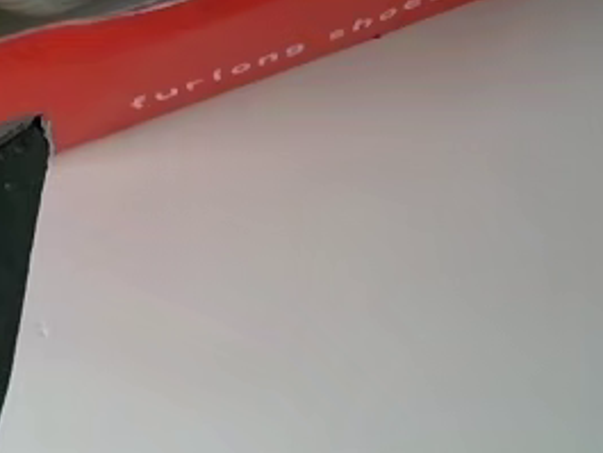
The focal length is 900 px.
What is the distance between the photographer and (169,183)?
25.5cm

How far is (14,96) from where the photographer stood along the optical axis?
0.686 feet

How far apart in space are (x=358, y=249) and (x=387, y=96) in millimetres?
46

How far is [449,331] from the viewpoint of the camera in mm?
246

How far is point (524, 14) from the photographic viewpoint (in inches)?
10.53

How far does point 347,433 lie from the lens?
0.240 m

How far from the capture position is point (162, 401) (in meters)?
0.242

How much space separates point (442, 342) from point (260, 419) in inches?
2.05

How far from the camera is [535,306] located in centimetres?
24.8

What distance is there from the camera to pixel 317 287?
249 mm

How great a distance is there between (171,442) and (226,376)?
0.071ft

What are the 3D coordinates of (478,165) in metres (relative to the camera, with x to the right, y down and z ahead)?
(0.050, -0.018, 0.257)

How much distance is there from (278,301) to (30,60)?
0.310 ft

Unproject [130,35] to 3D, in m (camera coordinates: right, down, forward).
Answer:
(-0.039, -0.044, 0.200)

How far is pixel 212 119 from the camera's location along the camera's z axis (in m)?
0.259

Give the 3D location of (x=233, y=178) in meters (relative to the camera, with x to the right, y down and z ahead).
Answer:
(-0.020, -0.014, 0.256)
